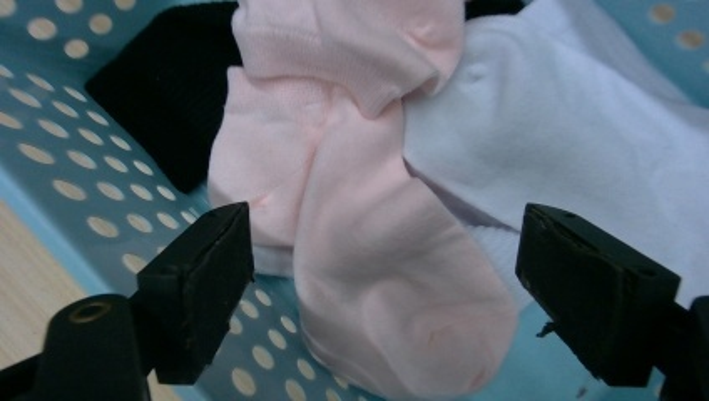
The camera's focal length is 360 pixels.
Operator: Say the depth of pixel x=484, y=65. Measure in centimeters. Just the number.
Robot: 13.5
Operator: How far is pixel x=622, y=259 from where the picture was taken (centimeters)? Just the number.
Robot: 6.6
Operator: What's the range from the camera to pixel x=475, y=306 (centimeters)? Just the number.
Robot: 14.6
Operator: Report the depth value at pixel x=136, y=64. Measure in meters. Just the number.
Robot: 0.168
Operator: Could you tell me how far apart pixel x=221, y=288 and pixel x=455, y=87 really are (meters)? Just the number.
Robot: 0.109
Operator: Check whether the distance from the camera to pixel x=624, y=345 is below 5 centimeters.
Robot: No.
